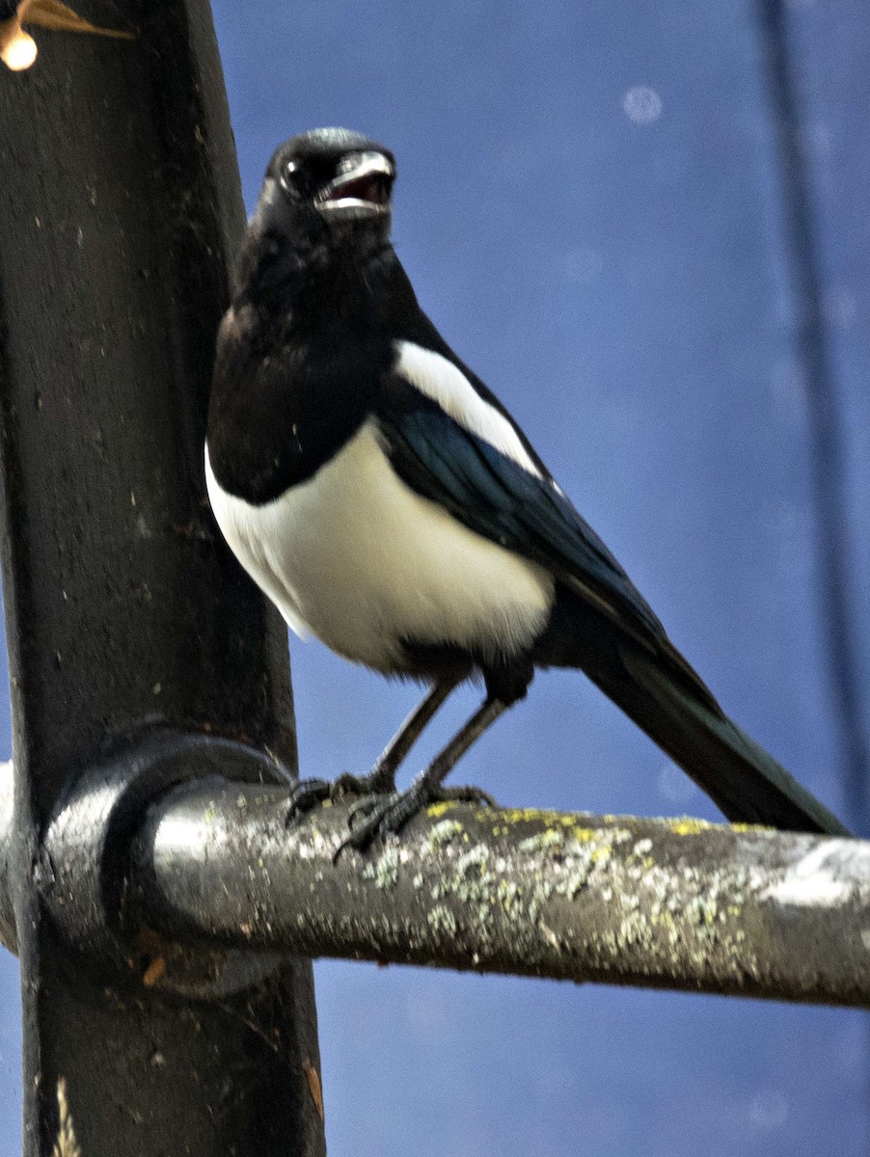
the black and white bird, width
[cm] No need to be exact. Spell it out.
Ten centimetres.
